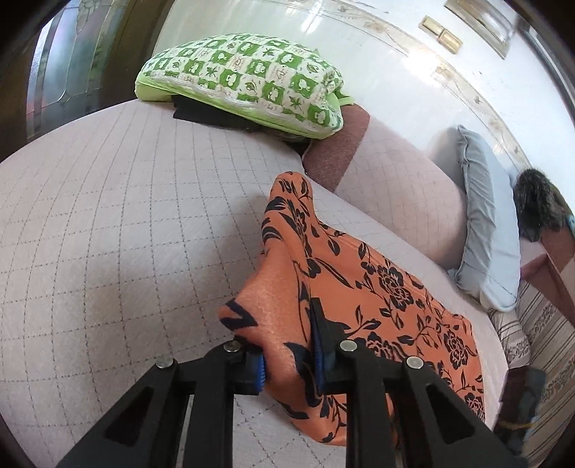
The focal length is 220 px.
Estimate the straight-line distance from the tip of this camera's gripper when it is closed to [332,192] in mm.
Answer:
420

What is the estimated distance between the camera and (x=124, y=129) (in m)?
0.278

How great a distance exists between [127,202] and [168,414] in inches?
9.42

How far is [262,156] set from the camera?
0.416 m

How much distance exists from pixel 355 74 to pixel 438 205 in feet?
1.797

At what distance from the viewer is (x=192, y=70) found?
30.7cm

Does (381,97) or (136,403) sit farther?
(381,97)

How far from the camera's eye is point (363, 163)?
45.6 centimetres

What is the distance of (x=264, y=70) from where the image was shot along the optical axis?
0.304 metres

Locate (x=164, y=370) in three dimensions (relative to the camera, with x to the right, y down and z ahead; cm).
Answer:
(-4.5, 4.5, 6.3)

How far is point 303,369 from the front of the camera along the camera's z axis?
0.081 m

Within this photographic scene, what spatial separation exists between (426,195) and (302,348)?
0.531 metres

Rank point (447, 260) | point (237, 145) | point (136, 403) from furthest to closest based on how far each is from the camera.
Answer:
point (447, 260)
point (237, 145)
point (136, 403)

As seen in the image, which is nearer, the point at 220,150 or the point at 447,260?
the point at 220,150

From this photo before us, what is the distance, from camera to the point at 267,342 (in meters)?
0.081

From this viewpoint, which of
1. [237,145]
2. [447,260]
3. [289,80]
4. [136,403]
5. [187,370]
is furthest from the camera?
[447,260]

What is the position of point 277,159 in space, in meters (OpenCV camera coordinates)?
(-0.020, -0.186, 0.442)

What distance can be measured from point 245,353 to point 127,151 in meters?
0.344

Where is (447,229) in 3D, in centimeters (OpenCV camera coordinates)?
(43.0, -4.8, 47.6)

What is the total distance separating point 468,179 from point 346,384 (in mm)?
700

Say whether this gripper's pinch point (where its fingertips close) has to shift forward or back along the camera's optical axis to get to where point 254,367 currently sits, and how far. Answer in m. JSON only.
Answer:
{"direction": "back", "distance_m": 0.056}

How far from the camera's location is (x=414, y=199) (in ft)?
1.523

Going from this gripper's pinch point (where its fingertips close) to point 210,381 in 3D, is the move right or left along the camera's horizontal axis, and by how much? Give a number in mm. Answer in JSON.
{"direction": "left", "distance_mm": 25}

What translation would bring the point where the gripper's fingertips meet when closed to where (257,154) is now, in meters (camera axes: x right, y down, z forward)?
(-0.058, -0.218, 0.279)

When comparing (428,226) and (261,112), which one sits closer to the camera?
(261,112)

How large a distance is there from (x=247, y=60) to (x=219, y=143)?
0.178m

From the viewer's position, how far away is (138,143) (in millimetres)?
274
